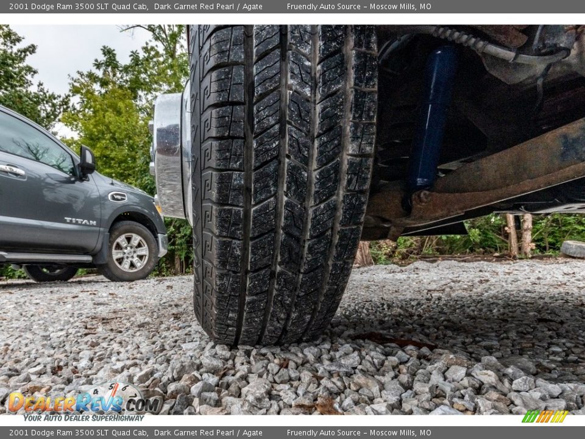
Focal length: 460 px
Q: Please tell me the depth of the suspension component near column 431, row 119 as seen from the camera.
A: 773 mm
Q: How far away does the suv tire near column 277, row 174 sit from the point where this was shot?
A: 669 mm
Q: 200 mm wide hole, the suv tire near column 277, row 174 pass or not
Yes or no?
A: No
